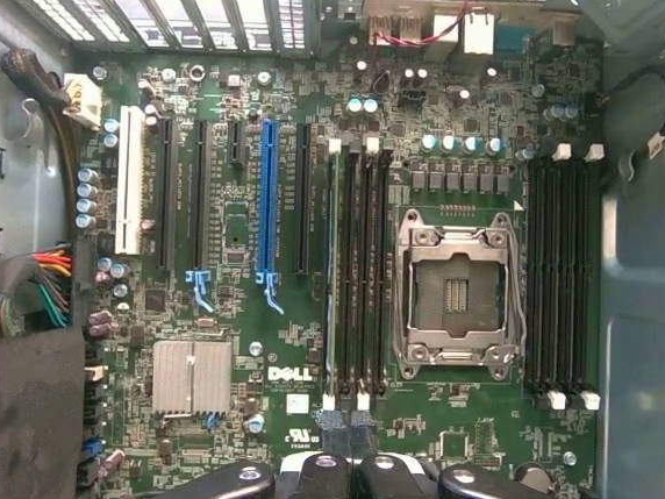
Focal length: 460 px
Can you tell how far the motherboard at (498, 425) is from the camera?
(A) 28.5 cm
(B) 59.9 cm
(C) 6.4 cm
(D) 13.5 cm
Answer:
A
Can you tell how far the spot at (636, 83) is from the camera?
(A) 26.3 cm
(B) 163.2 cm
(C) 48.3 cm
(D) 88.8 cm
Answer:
A
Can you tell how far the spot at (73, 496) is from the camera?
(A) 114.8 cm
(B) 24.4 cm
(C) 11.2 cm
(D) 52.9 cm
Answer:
B
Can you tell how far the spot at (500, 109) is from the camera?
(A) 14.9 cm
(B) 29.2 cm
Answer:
B
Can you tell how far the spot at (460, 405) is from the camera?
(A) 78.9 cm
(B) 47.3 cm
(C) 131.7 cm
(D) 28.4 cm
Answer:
D
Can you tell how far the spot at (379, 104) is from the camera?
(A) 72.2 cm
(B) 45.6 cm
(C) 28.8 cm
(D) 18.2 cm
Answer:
C
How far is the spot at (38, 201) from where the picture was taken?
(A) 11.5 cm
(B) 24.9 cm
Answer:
B
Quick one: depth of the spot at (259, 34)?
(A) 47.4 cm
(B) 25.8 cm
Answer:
B
